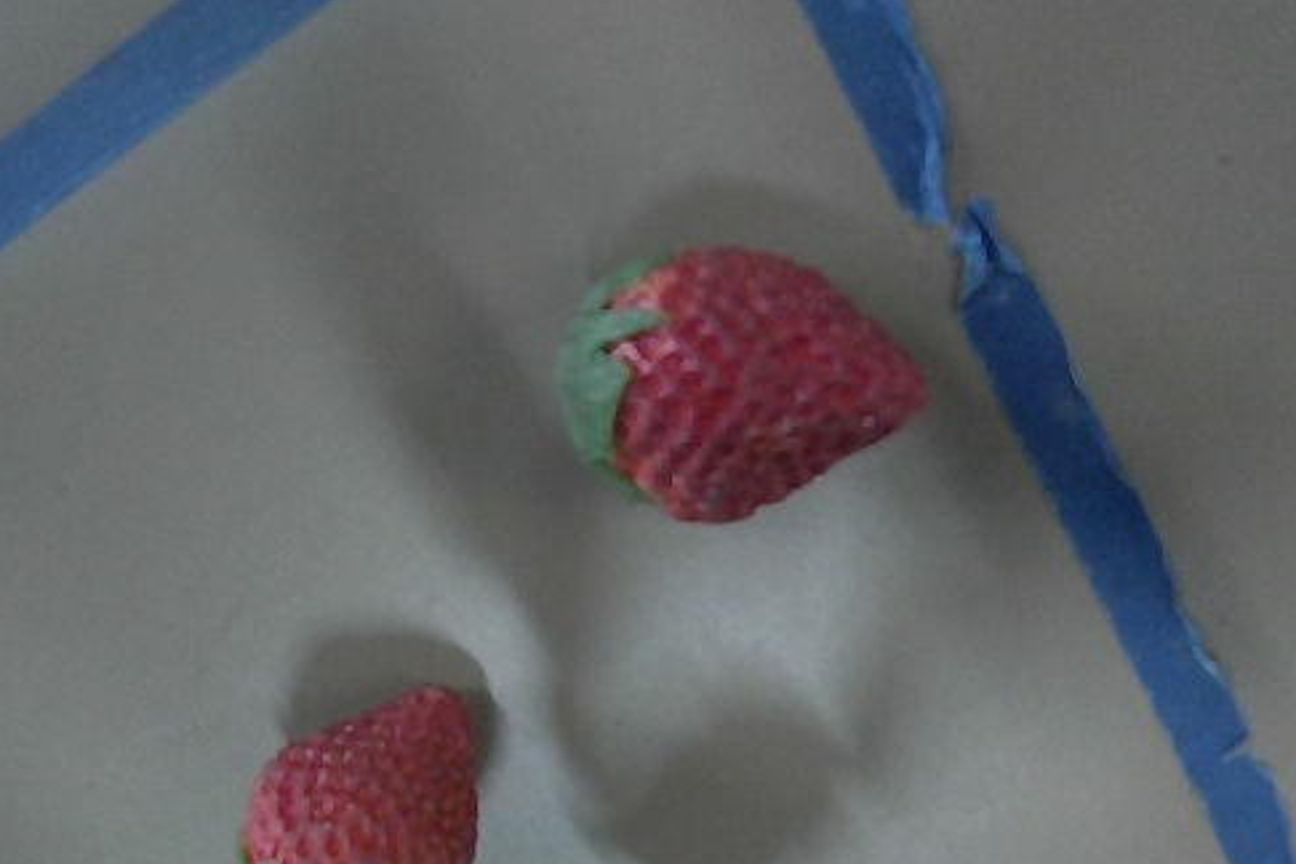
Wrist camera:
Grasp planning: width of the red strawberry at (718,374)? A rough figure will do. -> 0.03 m
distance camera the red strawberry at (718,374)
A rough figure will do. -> 0.13 m
